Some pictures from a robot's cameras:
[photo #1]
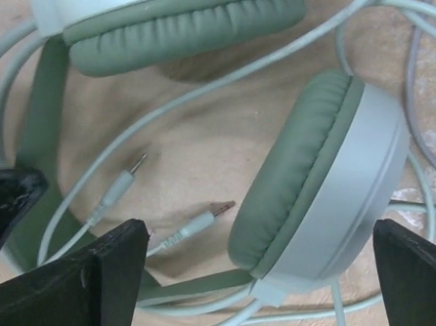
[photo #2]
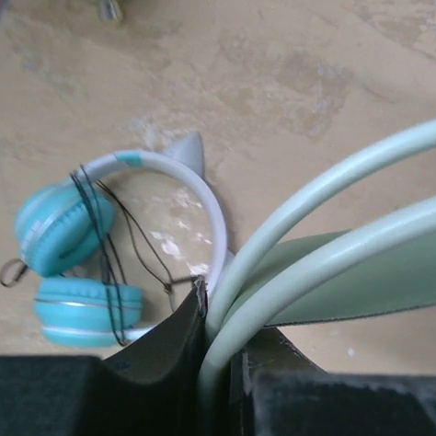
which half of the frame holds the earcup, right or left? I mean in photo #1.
right

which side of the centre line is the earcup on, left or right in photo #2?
left

